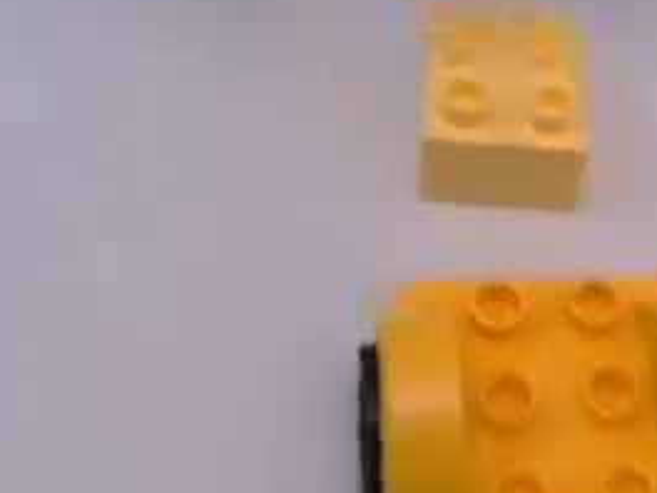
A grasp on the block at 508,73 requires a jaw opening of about 3.2 centimeters.
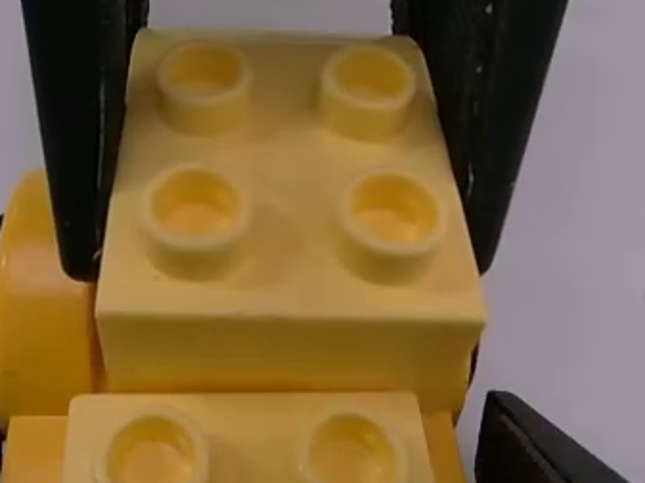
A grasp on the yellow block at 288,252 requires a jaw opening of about 3.5 centimeters.
